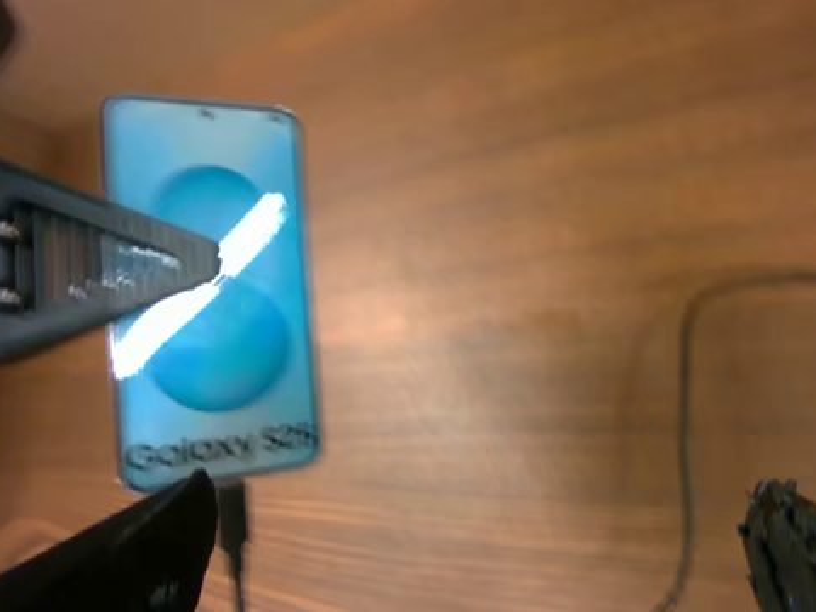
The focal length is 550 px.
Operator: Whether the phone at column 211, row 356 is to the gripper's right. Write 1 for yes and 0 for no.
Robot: 0
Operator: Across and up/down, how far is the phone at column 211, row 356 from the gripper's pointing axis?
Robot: left by 0.100 metres / down by 0.031 metres
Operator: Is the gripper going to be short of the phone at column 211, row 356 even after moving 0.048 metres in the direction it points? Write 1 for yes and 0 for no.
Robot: 1
